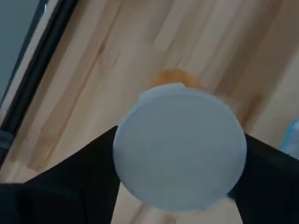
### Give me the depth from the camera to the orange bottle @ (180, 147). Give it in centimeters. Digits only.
8.3

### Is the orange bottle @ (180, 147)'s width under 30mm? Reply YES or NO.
NO

